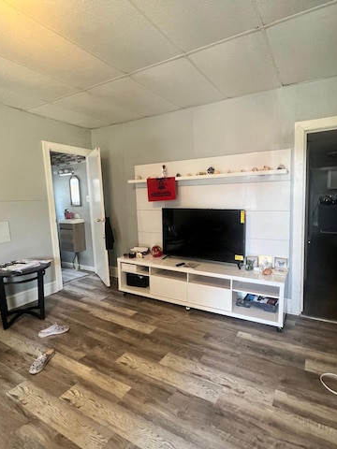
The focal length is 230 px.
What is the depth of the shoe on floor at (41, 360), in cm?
188.0
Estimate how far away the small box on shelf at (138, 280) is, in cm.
314.6
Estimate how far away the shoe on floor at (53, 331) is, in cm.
232.8
